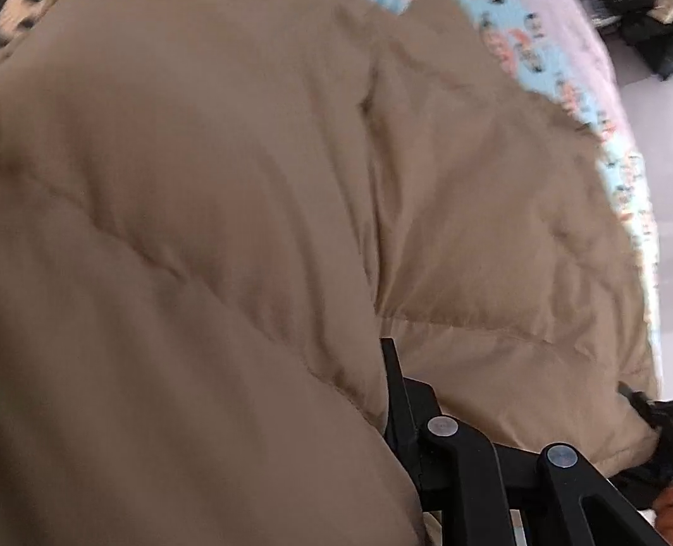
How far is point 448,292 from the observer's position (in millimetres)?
190

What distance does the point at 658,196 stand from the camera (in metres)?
1.215

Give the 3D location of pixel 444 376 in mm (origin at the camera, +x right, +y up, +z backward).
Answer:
(50, -49, -174)

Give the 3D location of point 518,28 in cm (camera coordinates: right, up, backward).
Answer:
(27.0, 35.8, -44.9)

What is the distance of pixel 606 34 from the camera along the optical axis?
1482mm

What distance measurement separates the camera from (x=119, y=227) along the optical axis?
0.069 metres

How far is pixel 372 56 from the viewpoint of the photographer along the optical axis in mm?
190

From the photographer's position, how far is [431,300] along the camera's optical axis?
0.185 m

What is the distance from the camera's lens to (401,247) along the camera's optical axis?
0.181 metres

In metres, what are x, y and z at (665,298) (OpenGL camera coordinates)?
(1.267, -0.121, -1.111)

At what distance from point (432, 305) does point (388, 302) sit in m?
0.025

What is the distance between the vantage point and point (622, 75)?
56.27 inches

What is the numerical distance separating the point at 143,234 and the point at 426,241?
144 mm

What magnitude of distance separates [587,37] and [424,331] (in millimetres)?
1174

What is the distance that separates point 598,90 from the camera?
705 millimetres

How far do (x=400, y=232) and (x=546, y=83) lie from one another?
47.9 cm

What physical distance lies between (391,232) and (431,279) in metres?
0.031

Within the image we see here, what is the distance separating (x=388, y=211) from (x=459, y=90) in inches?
4.70
